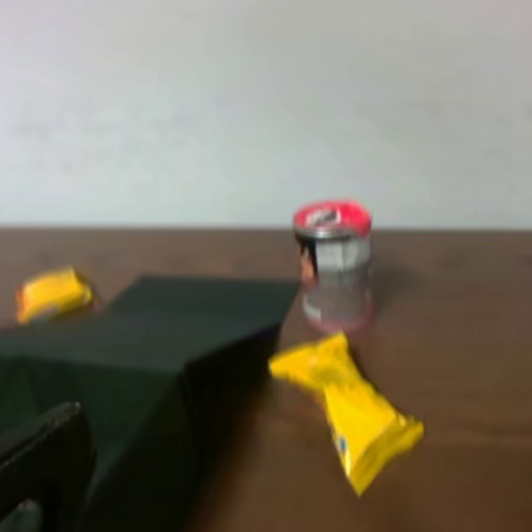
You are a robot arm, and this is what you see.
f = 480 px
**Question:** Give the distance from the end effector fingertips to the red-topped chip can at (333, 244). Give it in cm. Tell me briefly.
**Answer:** About 30.6 centimeters from the red-topped chip can at (333, 244).

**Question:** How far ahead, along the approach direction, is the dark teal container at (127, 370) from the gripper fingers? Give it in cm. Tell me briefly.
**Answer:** Approx. 16.6 centimeters.

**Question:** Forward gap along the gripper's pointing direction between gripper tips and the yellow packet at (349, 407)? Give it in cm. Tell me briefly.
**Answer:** About 17.1 centimeters, forward only.

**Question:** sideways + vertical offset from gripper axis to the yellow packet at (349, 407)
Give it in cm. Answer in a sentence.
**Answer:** In the end effector's frame, pointing the fingers straight at the yellow packet at (349, 407) calls for a shift of 2.1 centimeters to the right and 14.1 centimeters down.

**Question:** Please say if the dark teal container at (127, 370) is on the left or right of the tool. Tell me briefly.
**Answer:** My answer: left.

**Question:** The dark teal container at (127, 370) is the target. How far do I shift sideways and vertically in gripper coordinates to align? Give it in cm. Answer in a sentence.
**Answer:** In the gripper's frame, pointing the fingers straight at the dark teal container at (127, 370) calls for a shift of 11.5 centimeters to the left and 10.9 centimeters down.

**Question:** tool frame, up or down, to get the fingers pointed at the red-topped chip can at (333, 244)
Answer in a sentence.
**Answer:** In the gripper frame, pointing straight at the red-topped chip can at (333, 244) requires the gripper to move down.

